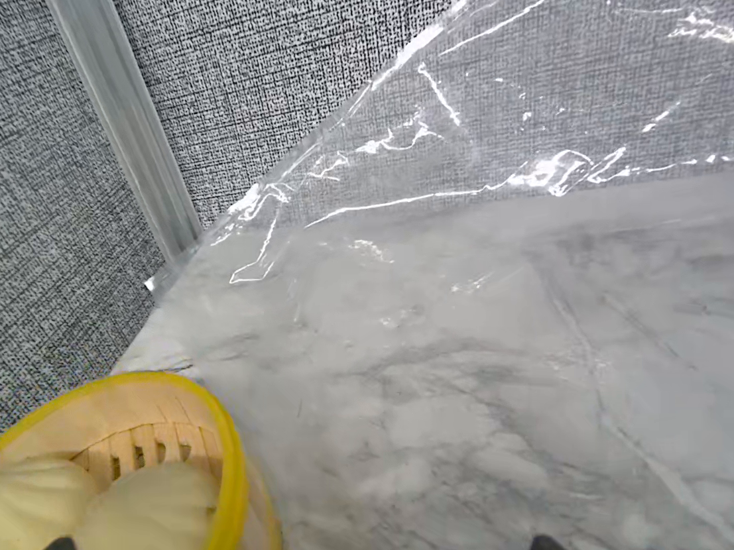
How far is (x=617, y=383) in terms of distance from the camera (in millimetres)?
264

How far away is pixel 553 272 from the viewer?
0.348 metres

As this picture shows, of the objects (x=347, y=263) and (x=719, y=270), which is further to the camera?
(x=347, y=263)

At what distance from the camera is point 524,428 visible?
25.0 cm

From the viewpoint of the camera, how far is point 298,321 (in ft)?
1.152

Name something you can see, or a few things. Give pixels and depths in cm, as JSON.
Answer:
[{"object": "steamer basket", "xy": [232, 472], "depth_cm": 16.8}]

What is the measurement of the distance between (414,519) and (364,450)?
0.045 meters

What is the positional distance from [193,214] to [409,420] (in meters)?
0.377

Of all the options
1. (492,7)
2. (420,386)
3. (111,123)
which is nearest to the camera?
(420,386)

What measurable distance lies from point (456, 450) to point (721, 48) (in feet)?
1.168

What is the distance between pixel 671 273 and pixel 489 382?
0.478 ft

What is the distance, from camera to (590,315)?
309 millimetres

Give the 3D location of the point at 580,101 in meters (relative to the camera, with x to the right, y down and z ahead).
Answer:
(0.171, -0.134, 0.418)

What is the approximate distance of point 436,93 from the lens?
42.2 cm

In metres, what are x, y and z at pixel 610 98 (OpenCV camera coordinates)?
(0.192, -0.134, 0.415)

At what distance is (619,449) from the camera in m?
0.234

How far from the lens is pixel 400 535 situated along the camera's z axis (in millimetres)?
212

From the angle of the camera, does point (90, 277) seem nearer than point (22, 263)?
No
